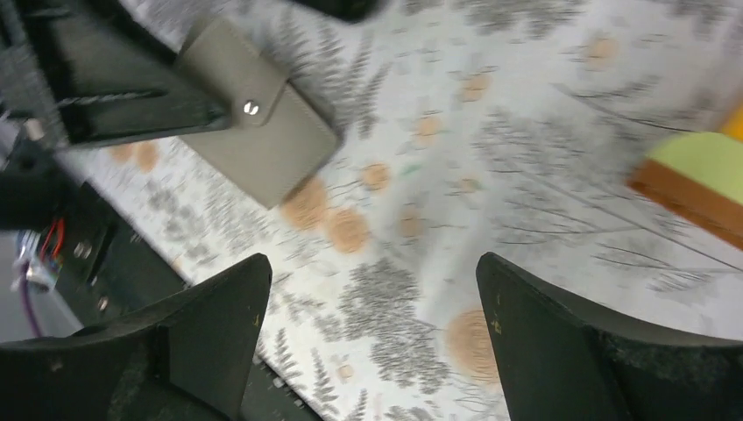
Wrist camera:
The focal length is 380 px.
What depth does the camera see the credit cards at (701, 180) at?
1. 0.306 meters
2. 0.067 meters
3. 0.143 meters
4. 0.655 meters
3. 0.143 meters
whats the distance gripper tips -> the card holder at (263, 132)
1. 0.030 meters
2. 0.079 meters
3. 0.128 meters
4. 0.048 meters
3. 0.128 meters
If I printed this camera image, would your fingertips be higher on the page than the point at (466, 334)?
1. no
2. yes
2. yes
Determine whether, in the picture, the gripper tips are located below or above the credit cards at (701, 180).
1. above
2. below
2. below
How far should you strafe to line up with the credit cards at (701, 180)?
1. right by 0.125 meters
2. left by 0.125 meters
1. right by 0.125 meters
